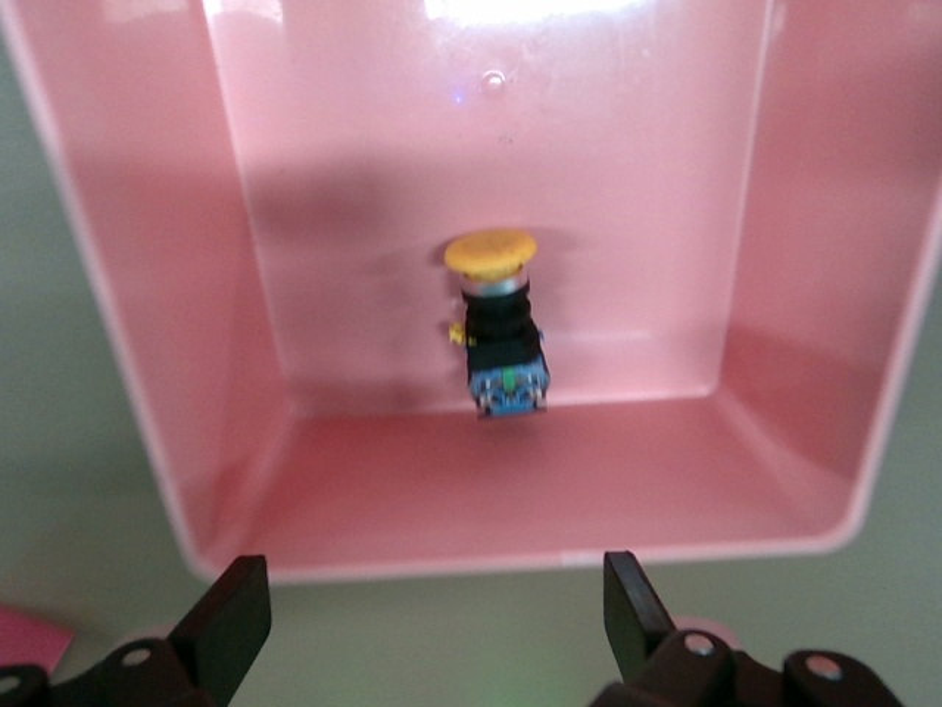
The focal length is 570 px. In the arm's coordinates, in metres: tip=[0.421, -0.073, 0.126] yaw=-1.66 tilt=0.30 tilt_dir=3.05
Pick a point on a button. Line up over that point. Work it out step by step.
Button: at (501, 323)
Spot straight below the gripper: (448, 371)
Error right in the image ≈ 0.024 m
Error up in the image ≈ 0.036 m
Image right, in the arm's axes = (cos(yaw), sin(yaw)) = (cos(-1.66), sin(-1.66)) = (-0.089, -0.996)
Image up, in the arm's axes = (-sin(yaw), cos(yaw)) = (0.996, -0.089)
Move = error right × image right + error up × image up = 0.024 × (-0.089, -0.996) + 0.036 × (0.996, -0.089) = (0.034, -0.027) m
Goal = tip + move = (0.421, -0.073) + (0.034, -0.027) = (0.455, -0.100) m
Length of the move = √(0.034² + (-0.027)²) = 0.043 m
Lined up before the move (within 0.02 m)? 0.043 ≥ 0.02, so no
